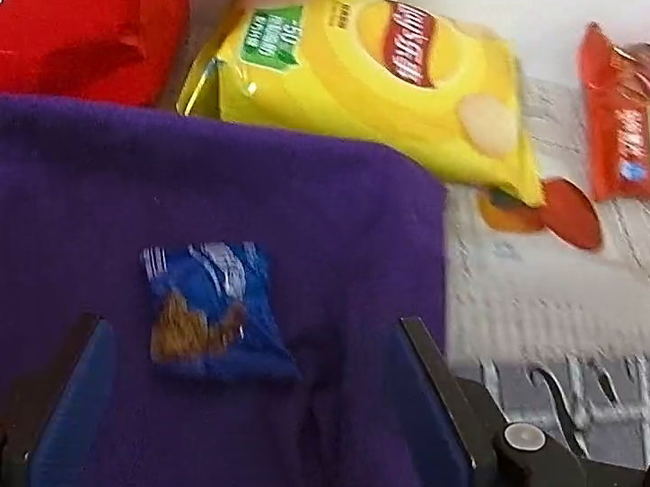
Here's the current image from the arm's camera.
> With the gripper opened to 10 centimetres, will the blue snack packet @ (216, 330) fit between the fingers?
yes
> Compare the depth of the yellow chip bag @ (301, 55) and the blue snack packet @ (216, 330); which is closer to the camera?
the blue snack packet
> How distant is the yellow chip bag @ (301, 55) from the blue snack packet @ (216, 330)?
~0.138 metres
